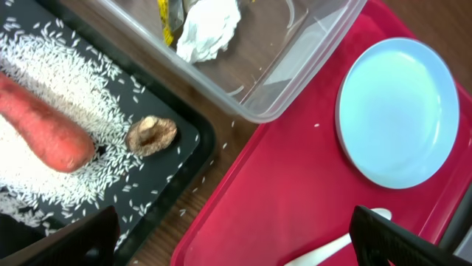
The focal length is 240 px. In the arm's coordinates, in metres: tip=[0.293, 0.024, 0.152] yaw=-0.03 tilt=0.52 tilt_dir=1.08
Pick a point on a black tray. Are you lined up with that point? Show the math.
Black tray: at (159, 103)
Where the gripper would land: (198, 166)
Gap right in the picture ≈ -0.039 m
Gap up in the picture ≈ 0.064 m
Picture right, in the arm's axes = (cos(yaw), sin(yaw)) = (cos(-0.03), sin(-0.03)) = (1.000, -0.030)
Picture up, in the arm's axes = (-sin(yaw), cos(yaw)) = (0.030, 1.000)
Move = gap right · picture right + gap up · picture up = -0.039 · (1.000, -0.030) + 0.064 · (0.030, 1.000) = (-0.037, 0.065) m
Target = tip + move = (0.293, 0.024) + (-0.037, 0.065) = (0.256, 0.089) m
Distance to move = √((-0.037)² + 0.065²) = 0.075 m
Lined up (within 0.02 m)? 0.075 ≥ 0.02, so no
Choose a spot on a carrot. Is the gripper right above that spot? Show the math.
Carrot: at (60, 142)
Where the gripper would land: (198, 166)
Gap right in the picture ≈ -0.112 m
Gap up in the picture ≈ 0.026 m
Picture right, in the arm's axes = (cos(yaw), sin(yaw)) = (cos(-0.03), sin(-0.03)) = (1.000, -0.030)
Picture up, in the arm's axes = (-sin(yaw), cos(yaw)) = (0.030, 1.000)
Move = gap right · picture right + gap up · picture up = -0.112 · (1.000, -0.030) + 0.026 · (0.030, 1.000) = (-0.111, 0.029) m
Target = tip + move = (0.293, 0.024) + (-0.111, 0.029) = (0.182, 0.053) m
Distance to move = √((-0.111)² + 0.029²) = 0.115 m
Lined up (within 0.02 m)? 0.115 ≥ 0.02, so no
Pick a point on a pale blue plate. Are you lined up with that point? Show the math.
Pale blue plate: at (397, 117)
Where the gripper would land: (198, 166)
Gap right in the picture ≈ 0.260 m
Gap up in the picture ≈ 0.058 m
Picture right, in the arm's axes = (cos(yaw), sin(yaw)) = (cos(-0.03), sin(-0.03)) = (1.000, -0.030)
Picture up, in the arm's axes = (-sin(yaw), cos(yaw)) = (0.030, 1.000)
Move = gap right · picture right + gap up · picture up = 0.260 · (1.000, -0.030) + 0.058 · (0.030, 1.000) = (0.262, 0.050) m
Target = tip + move = (0.293, 0.024) + (0.262, 0.050) = (0.555, 0.074) m
Distance to move = √(0.262² + 0.050²) = 0.267 m
Lined up (within 0.02 m)? 0.267 ≥ 0.02, so no
